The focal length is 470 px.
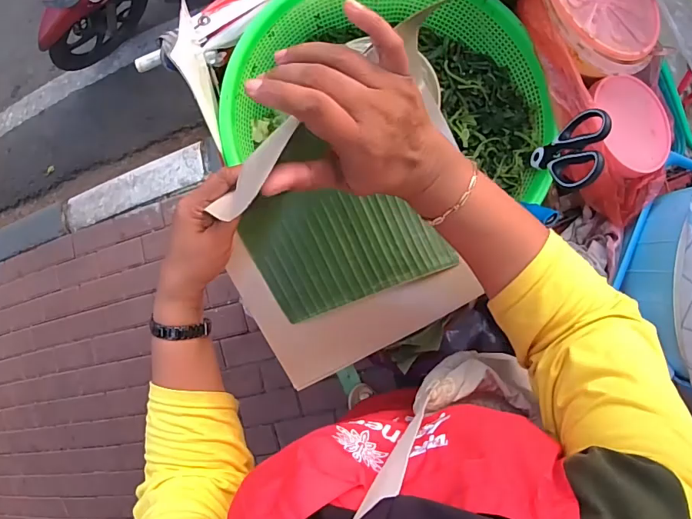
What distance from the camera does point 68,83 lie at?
5.406ft

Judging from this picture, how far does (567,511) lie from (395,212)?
33.0 cm

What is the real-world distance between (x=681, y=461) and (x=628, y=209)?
15.61 inches

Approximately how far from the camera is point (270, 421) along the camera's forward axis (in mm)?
1488

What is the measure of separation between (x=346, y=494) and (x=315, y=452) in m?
0.036

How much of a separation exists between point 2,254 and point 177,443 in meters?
1.722

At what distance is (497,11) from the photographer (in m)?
0.488

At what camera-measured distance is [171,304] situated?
404 millimetres

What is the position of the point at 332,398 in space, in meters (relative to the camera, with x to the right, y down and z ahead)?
(-0.039, 0.422, 1.392)

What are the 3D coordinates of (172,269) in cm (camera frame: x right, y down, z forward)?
(-15.2, 0.8, 39.6)

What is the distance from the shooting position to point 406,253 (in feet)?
1.549

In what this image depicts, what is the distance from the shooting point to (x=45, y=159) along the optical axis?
5.660 ft

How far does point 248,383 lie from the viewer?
144.5 cm

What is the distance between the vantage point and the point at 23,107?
1.699 metres

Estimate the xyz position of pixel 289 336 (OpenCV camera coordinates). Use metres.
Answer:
(-0.058, 0.079, 0.477)

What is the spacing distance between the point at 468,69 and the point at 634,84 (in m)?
0.221

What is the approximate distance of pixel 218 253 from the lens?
404mm
